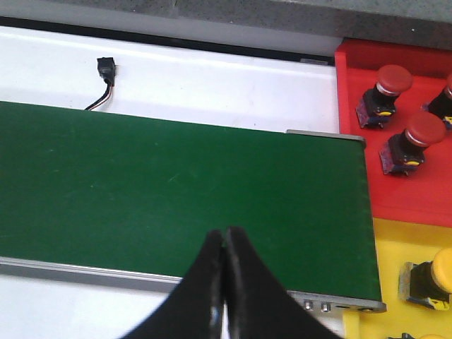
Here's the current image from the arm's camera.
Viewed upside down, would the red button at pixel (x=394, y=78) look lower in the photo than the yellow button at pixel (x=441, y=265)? Yes.
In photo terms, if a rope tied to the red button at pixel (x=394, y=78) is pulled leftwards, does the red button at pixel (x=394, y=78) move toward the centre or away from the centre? Toward the centre.
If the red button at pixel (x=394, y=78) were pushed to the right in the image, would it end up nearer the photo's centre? No.
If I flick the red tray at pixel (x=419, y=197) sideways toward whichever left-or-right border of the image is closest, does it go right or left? Right.
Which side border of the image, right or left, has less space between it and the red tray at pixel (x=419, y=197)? Right.
